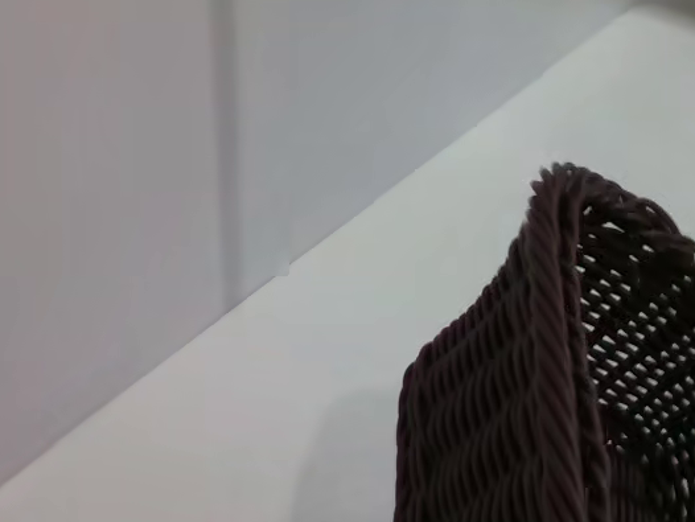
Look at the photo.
1. Check whether the distance from the camera to pixel x=280, y=38 exceeds 85 cm. Write 1 for yes and 0 for no.
0
2. Check whether the distance from the camera to pixel x=271, y=57 exceeds 20 cm. Write 1 for yes and 0 for no.
1
3. Check whether the distance from the camera to pixel x=48, y=190 exceeds 57 cm. Write 1 for yes and 0 for no.
0
